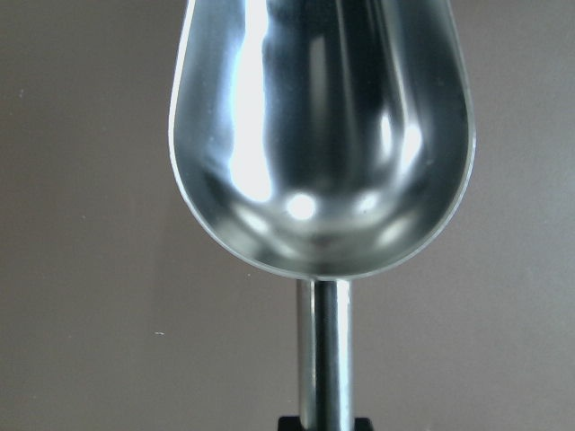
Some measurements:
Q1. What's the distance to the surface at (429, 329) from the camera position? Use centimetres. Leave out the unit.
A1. 27.5

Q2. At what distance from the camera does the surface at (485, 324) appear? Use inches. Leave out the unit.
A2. 10.9

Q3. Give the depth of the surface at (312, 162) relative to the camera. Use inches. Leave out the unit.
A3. 5.3

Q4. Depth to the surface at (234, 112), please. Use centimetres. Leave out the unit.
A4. 13.5

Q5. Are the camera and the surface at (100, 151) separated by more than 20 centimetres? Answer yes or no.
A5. Yes

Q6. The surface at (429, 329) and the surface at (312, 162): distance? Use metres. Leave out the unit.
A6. 0.188

